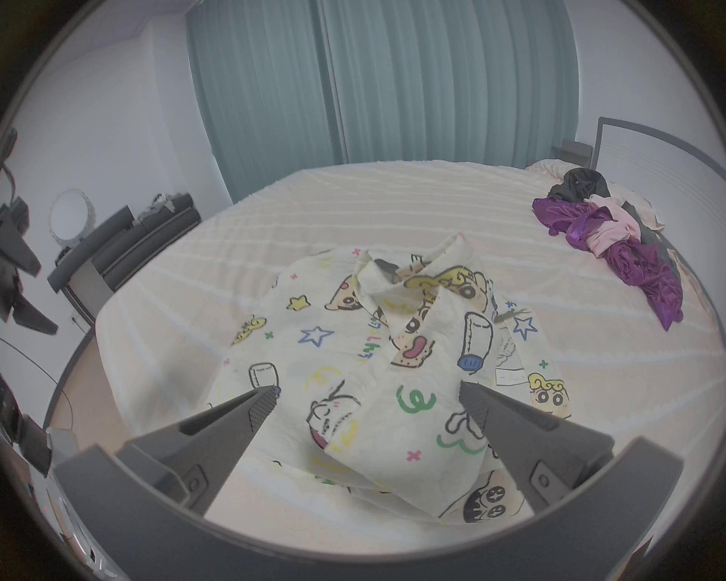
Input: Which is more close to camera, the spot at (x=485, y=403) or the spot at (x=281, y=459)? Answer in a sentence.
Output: Weighing the spot at (x=485, y=403) against the spot at (x=281, y=459) for camera distance, the nearer is the spot at (x=485, y=403).
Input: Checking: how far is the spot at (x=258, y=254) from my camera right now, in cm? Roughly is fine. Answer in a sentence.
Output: The spot at (x=258, y=254) has a depth from the camera of 35 cm.
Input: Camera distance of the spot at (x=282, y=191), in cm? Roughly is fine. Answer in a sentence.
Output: The distance between the lens and the spot at (x=282, y=191) is 79 cm.
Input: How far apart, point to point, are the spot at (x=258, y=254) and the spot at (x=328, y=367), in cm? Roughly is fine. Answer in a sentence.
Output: The straight-line distance between the spot at (x=258, y=254) and the spot at (x=328, y=367) is 31 cm.
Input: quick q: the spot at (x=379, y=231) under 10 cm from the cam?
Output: no
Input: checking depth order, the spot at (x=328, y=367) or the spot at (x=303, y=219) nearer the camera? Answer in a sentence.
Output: Of the spot at (x=328, y=367) and the spot at (x=303, y=219), the one in front from the camera's view is the spot at (x=328, y=367).
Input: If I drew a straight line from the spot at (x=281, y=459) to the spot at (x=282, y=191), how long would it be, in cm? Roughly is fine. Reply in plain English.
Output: Straight-line distance, the spot at (x=281, y=459) to the spot at (x=282, y=191): 94 cm.
